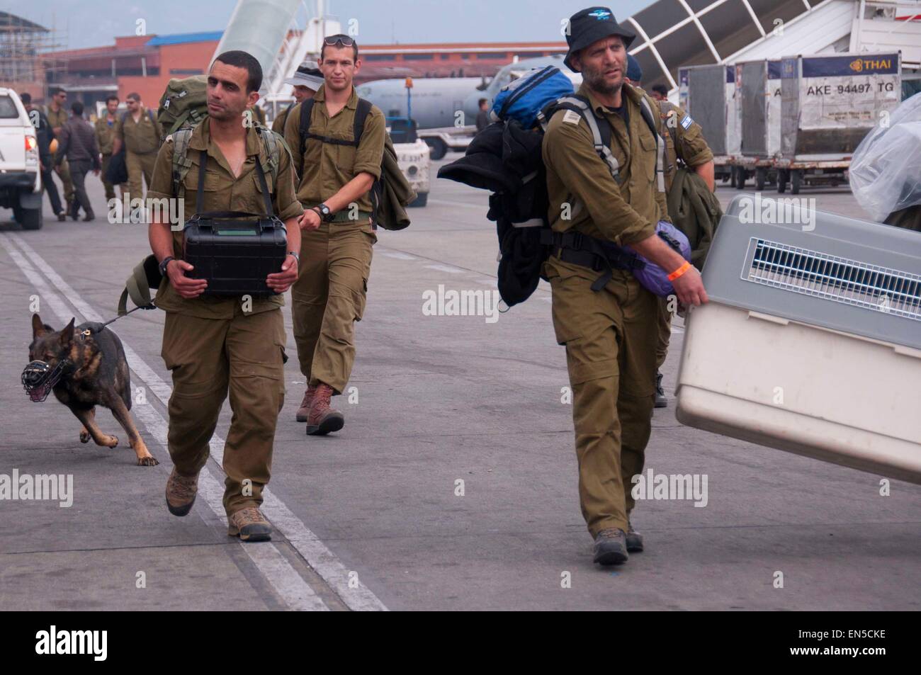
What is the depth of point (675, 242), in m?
5.31
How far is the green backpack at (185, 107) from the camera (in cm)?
577.3
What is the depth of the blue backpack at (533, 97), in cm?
546.9
